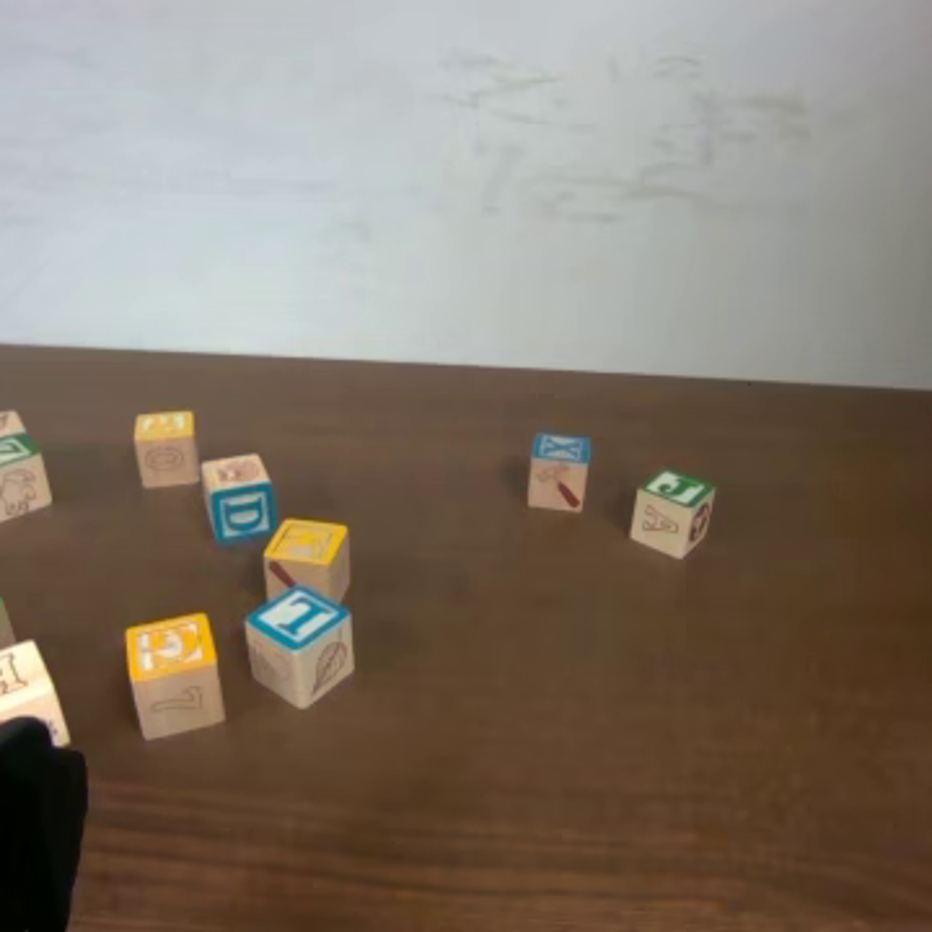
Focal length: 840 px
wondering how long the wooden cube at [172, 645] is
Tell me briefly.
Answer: Roughly 4.0 centimetres.
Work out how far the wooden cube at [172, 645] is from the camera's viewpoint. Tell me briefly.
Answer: Somewhere near 31.3 centimetres.
